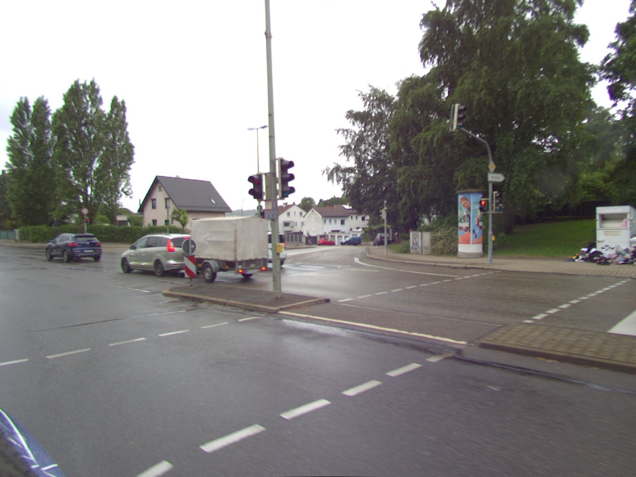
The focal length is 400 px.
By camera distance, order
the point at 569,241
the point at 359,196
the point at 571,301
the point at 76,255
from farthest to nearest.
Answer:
the point at 359,196 > the point at 569,241 > the point at 76,255 > the point at 571,301

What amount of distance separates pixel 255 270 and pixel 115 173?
36.4m

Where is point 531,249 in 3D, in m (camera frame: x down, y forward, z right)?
(0.60, 23.10, 12.67)

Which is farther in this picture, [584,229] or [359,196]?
[359,196]

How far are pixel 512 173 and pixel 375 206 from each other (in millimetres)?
16370

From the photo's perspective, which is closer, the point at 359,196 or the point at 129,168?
the point at 359,196

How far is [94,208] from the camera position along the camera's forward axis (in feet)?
147

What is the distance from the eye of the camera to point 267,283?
12.9 meters

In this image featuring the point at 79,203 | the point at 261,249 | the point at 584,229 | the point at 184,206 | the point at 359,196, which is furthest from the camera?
the point at 184,206

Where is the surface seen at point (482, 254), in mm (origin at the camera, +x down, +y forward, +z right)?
(822, 19938, 8377)

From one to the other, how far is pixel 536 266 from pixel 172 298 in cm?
1440

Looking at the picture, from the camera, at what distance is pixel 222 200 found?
202 ft

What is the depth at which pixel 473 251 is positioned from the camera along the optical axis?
1987 cm

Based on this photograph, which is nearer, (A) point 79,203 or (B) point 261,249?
(B) point 261,249

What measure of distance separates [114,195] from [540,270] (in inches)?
1572

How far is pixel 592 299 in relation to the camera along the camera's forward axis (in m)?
8.78

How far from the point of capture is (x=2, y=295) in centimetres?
1101

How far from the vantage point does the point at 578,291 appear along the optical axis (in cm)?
983

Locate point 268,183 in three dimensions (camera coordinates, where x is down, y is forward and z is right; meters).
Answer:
(-1.19, 8.91, -1.09)

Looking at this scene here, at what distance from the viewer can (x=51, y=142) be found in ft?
152

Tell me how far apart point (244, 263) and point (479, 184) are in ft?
45.4

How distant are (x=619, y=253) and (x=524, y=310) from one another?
11012mm

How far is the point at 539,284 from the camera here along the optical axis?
11.6 metres
